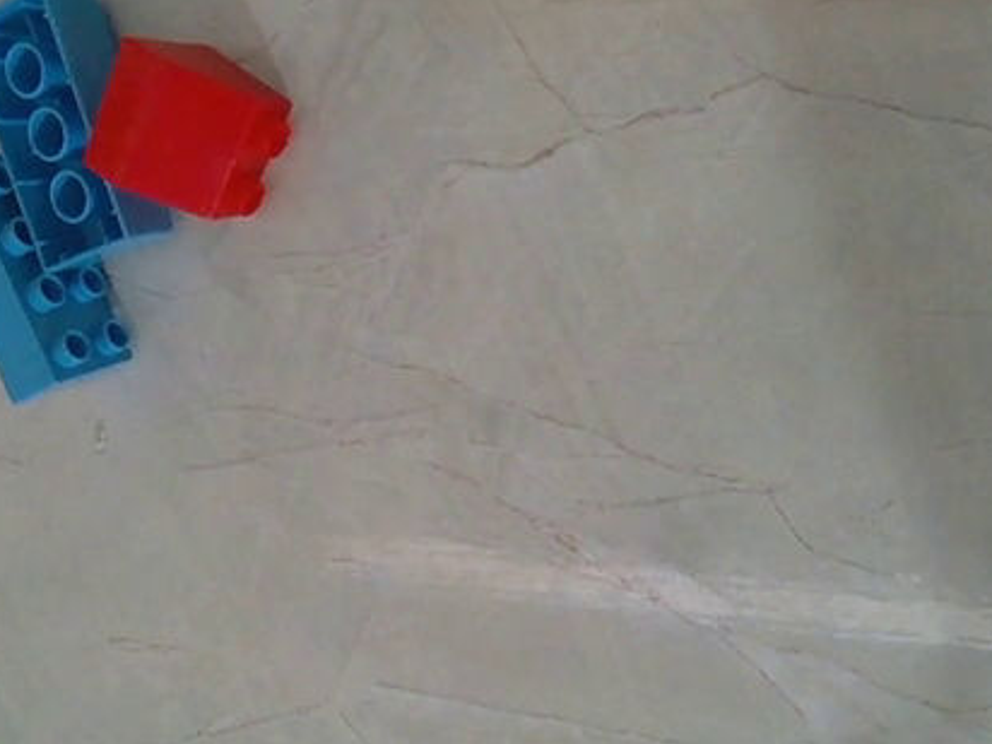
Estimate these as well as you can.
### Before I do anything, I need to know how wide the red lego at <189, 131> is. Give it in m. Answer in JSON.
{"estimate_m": 0.041}

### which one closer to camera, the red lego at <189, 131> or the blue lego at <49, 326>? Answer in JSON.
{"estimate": "red lego"}

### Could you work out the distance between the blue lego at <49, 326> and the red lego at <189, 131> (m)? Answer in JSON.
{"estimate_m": 0.070}

